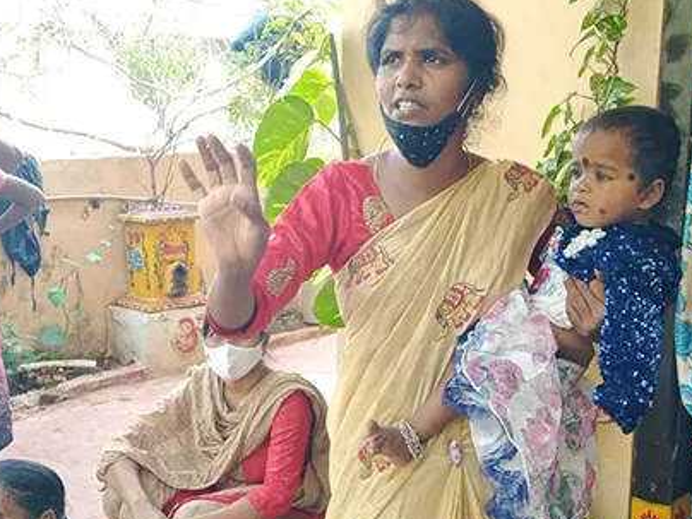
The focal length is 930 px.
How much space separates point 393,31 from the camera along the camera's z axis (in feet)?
5.97

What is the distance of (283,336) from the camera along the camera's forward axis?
23.9 feet

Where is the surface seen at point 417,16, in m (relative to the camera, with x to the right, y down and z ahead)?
(0.13, -0.46, 1.80)

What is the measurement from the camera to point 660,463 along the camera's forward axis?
9.13ft

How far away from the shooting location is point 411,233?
6.01ft

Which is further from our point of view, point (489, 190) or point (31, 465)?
point (31, 465)

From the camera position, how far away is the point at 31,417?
534 centimetres

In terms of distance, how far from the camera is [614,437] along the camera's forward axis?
2873 mm

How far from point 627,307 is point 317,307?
181 centimetres

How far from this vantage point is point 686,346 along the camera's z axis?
2433 mm

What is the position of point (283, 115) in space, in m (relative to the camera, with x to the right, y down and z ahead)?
(-0.24, -0.55, 3.59)

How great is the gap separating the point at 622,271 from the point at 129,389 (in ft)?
15.6

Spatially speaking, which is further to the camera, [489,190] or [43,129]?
[43,129]

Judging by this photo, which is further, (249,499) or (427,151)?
(249,499)

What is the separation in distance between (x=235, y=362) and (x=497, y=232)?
1333 millimetres

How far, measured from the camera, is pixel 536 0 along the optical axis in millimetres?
3003

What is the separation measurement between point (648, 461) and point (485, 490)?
1.24m

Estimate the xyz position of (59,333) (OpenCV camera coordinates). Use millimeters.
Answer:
(-1929, 495, 6204)

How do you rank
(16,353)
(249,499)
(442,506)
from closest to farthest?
(442,506), (249,499), (16,353)

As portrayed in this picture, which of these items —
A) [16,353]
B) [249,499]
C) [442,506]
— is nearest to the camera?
[442,506]

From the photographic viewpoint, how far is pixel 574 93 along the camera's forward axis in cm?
284

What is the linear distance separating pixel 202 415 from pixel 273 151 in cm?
109

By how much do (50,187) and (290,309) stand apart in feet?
7.71
